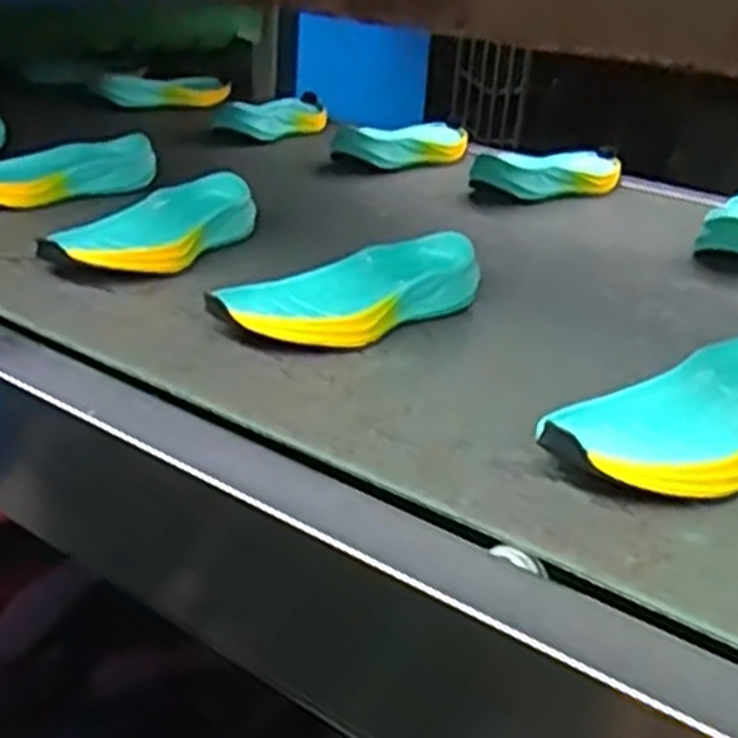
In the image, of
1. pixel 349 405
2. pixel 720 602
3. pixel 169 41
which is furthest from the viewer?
pixel 169 41

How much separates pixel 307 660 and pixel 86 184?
466mm

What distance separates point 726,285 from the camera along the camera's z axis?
0.819 meters

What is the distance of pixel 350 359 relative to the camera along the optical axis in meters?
0.625

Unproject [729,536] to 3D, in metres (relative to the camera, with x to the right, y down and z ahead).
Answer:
(0.165, 0.077, 0.460)

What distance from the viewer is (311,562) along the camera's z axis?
72.7 cm

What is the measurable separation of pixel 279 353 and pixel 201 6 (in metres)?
0.876

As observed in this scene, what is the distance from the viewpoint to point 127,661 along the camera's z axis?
1.002 m

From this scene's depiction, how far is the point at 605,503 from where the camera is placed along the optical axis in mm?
483

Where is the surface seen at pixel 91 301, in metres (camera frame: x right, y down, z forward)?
(-0.191, -0.047, 0.704)

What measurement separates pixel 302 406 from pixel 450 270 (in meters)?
0.190

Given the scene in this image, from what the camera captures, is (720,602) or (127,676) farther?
(127,676)

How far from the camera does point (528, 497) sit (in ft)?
1.581

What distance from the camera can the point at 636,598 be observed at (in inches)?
16.21

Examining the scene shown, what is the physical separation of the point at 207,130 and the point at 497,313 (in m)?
0.619

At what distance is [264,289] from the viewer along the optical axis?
2.218ft

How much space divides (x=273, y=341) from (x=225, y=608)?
21.2 cm

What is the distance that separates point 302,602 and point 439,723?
0.129 m

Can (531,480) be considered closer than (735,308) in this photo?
Yes

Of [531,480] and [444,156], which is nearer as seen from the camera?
[531,480]

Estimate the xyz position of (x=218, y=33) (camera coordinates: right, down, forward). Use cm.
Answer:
(-20.7, -46.0, 140.3)

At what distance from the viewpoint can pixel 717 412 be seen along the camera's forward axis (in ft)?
1.783

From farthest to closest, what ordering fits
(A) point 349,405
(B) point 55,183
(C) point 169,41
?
(C) point 169,41, (B) point 55,183, (A) point 349,405
